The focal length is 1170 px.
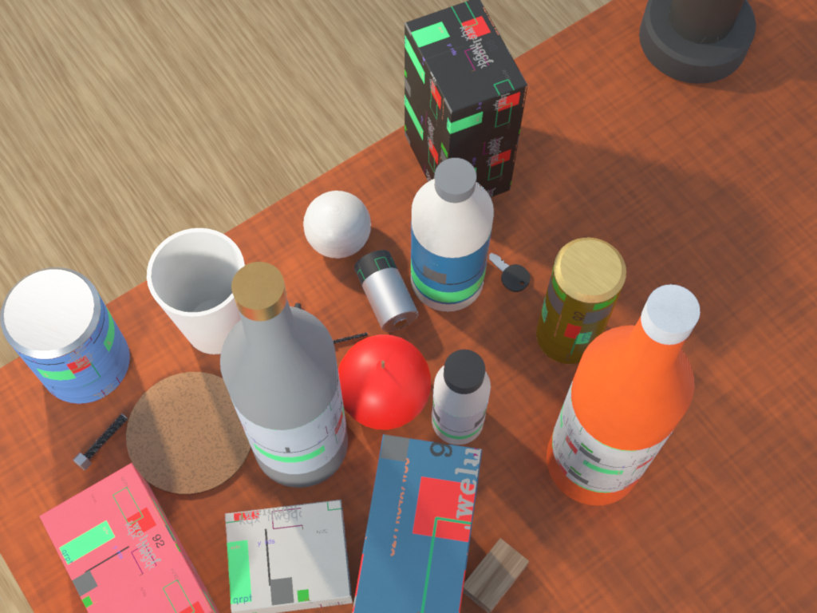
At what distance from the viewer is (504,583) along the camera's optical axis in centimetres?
87.7

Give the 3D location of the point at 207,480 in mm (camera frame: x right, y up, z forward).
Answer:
(-159, -137, 924)

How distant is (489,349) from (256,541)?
249mm

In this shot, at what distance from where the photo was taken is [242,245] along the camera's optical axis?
1.011 meters

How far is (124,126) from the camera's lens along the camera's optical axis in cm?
190.8

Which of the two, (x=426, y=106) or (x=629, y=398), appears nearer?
(x=629, y=398)

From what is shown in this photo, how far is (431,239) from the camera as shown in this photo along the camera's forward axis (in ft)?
2.877

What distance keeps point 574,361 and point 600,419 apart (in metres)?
0.207

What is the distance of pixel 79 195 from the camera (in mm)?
1857

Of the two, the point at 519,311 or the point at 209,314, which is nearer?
the point at 209,314

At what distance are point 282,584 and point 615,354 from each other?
31.5 cm

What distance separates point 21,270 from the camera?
5.919 ft

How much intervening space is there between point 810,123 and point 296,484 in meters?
0.566

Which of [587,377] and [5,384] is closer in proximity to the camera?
[587,377]

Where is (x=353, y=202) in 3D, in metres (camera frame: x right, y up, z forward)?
(-0.046, 0.086, 0.970)

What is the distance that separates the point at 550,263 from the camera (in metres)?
1.005

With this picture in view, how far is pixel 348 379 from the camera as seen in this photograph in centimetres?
90.0
